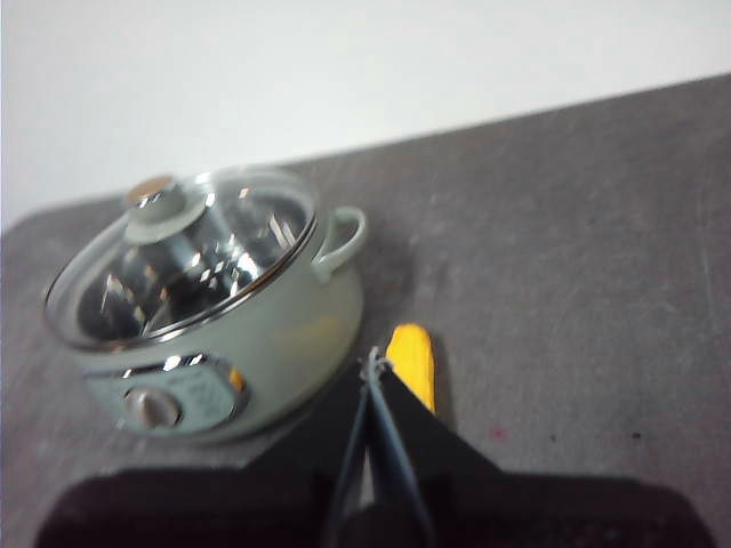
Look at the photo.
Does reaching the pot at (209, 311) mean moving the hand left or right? left
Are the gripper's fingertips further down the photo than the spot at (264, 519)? no
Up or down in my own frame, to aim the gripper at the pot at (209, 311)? down
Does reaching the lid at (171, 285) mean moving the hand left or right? left
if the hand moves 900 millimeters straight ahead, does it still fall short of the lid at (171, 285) no
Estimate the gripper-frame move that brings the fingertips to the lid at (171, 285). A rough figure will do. left: 0.20 meters, down: 0.13 meters, forward: 0.36 meters
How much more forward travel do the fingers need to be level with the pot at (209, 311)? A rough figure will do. around 0.20 meters
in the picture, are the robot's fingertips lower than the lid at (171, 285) yes
